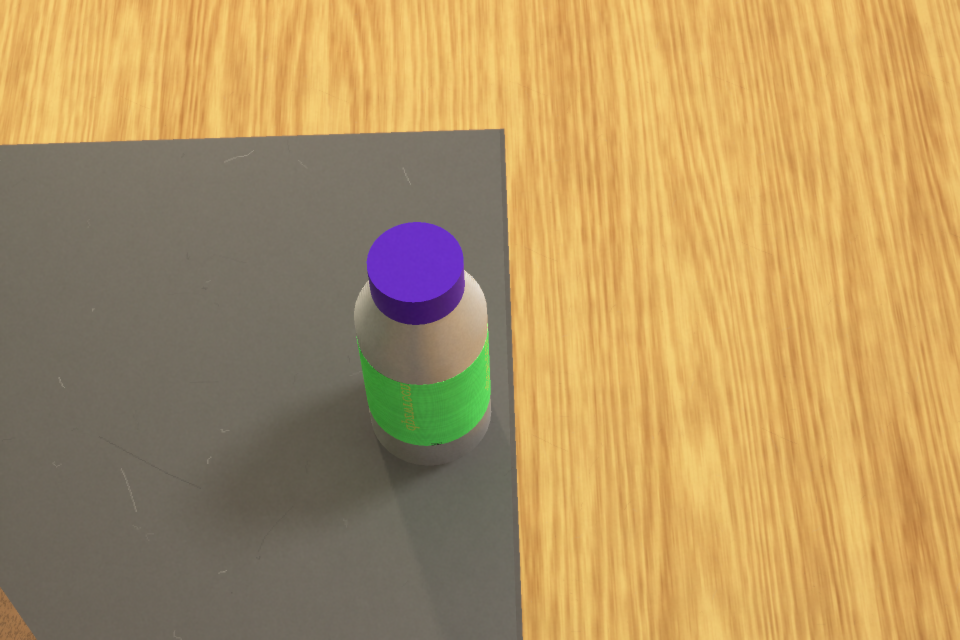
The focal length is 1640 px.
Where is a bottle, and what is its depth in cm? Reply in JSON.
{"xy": [423, 346], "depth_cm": 51.3}
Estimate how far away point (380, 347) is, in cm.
51.8
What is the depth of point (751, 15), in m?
1.677
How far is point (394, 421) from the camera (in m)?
0.553
